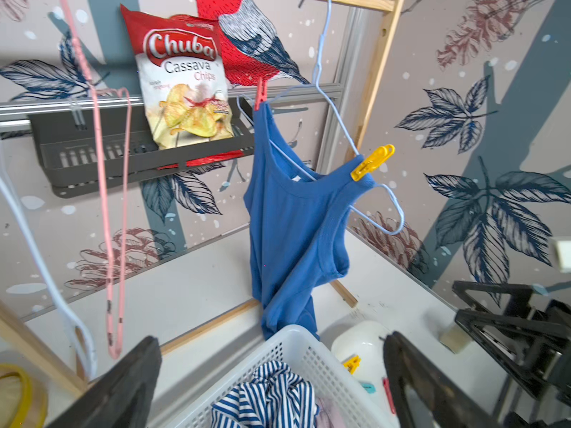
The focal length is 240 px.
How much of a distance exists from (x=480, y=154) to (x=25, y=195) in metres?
1.009

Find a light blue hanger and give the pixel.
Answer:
(341, 123)

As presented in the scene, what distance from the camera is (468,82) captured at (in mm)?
590

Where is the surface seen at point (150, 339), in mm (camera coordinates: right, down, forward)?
(-52, 45, 89)

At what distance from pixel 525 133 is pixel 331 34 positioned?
531mm

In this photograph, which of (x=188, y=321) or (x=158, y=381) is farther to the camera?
(x=188, y=321)

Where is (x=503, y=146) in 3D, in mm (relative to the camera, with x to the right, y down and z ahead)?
(491, -144, 583)

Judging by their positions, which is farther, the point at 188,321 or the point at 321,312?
the point at 321,312

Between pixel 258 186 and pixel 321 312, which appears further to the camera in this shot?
pixel 321 312

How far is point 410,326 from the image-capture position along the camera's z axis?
25.39 inches

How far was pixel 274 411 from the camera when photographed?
14.92 inches

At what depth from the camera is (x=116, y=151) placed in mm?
425

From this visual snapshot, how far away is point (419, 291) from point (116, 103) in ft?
2.837

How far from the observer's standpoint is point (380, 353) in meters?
0.094

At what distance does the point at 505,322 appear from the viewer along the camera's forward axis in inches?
9.92

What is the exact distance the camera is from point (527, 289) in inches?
12.64

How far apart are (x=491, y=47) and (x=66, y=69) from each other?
0.849 meters

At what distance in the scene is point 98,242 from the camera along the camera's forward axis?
577 millimetres
